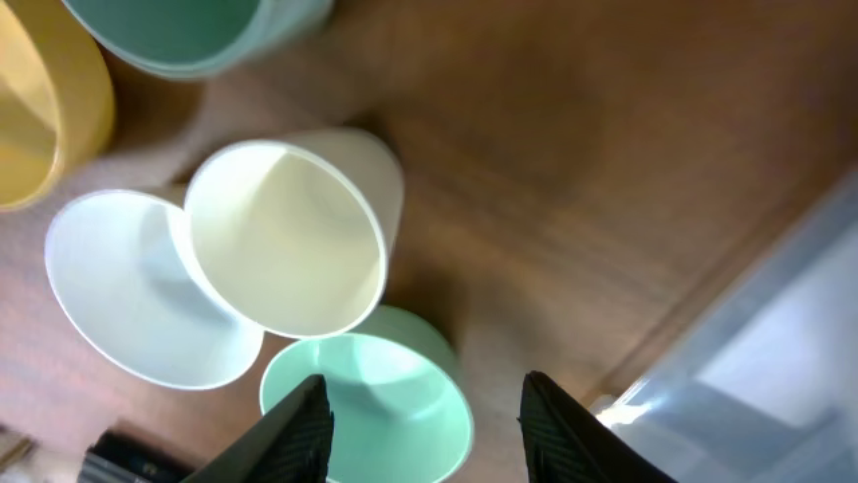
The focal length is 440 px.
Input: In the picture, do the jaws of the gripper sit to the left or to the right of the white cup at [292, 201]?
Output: right
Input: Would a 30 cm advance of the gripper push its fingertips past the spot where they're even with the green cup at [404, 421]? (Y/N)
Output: Y
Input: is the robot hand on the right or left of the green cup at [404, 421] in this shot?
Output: right
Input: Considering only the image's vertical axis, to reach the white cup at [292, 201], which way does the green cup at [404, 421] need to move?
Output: up
